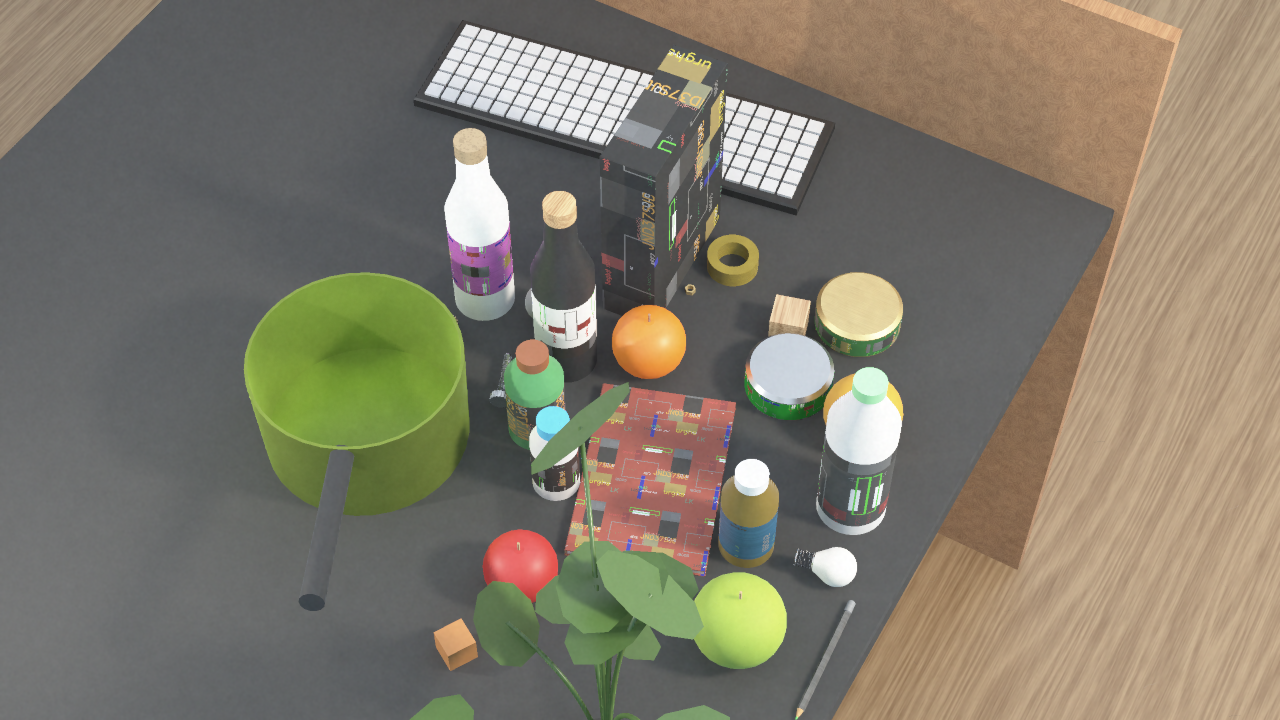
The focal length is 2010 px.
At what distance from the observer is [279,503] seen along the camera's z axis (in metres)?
1.873

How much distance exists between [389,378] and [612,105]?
413mm

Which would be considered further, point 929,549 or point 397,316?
point 929,549

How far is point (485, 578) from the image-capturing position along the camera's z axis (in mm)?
1786

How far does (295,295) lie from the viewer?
1876 millimetres

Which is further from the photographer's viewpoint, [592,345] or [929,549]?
[929,549]

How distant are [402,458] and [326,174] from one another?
0.436 m

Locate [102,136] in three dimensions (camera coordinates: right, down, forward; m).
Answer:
(-0.573, -0.238, 2.146)

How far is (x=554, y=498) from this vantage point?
187.2cm

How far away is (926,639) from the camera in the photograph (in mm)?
2607

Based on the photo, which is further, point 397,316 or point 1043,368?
point 1043,368

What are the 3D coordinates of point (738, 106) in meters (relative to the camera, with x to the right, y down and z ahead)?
(0.105, -0.271, 2.154)

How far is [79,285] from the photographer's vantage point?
2.026 meters

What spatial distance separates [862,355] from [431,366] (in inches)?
16.57

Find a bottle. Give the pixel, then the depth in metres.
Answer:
(478, 233), 1.892 metres

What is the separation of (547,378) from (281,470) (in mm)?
262

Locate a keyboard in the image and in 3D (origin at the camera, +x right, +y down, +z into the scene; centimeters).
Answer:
[599, 101], at (-4.3, -27.7, 215.7)

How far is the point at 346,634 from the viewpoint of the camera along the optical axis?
1.792 metres

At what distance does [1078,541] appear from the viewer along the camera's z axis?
269.5cm
